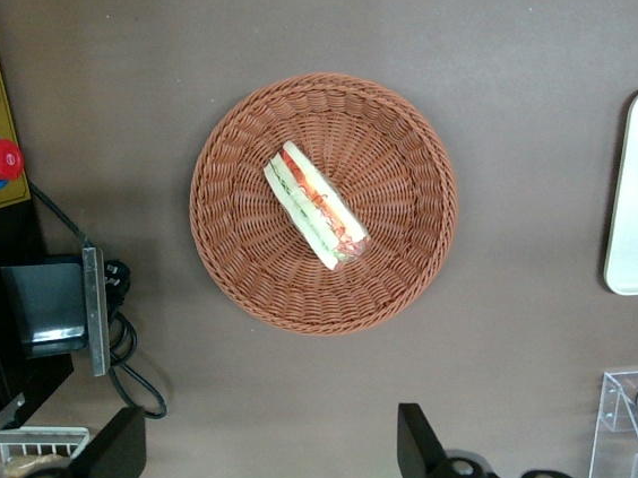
Query: Tell me the distance from the viewpoint to the spot at x=441, y=400. I need it in inches.
Result: Its depth is about 24 inches.
Query: how far away is the spot at x=417, y=475 from the woven wicker basket at x=242, y=266
I need it in inches.
Result: About 17 inches.
Query: depth from camera for the woven wicker basket at x=242, y=266
I need it in inches.
Result: The depth is 21 inches.
